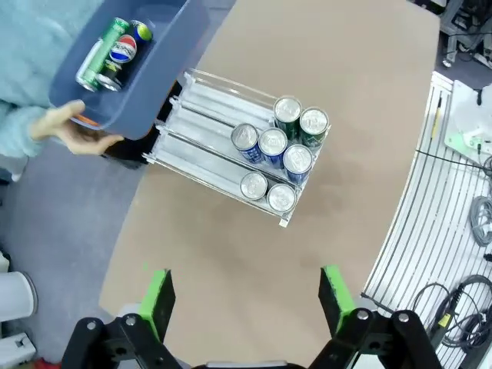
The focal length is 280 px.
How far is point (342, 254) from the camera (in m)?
0.578
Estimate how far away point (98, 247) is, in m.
1.655
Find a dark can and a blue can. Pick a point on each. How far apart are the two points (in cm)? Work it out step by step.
Dark can: pixel (287, 108), depth ~ 48.7 cm
Blue can: pixel (244, 134), depth ~ 49.6 cm
Gap in the image plane ~ 9.2 cm
Depth gap = 49.6 - 48.7 = 0.9 cm
Total distance = sqrt(gap in the image plane**2 + depth gap**2) = sqrt(9.2**2 + 0.9**2) = 9.2 cm
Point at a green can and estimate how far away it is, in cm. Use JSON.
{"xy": [93, 64], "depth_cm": 37.9}
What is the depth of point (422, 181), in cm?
68.5
